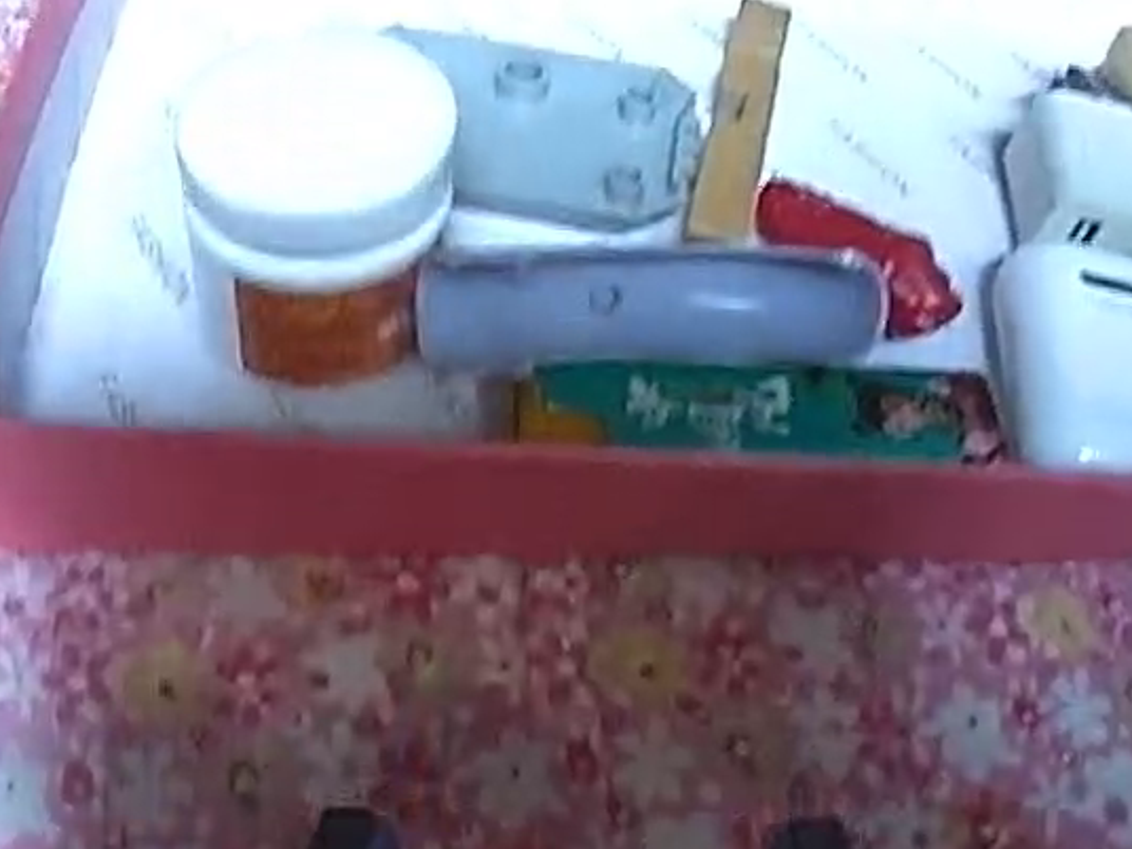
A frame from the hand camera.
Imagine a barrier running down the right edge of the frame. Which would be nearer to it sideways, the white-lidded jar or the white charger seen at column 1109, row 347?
the white charger
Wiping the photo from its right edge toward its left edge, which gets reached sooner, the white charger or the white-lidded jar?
the white charger
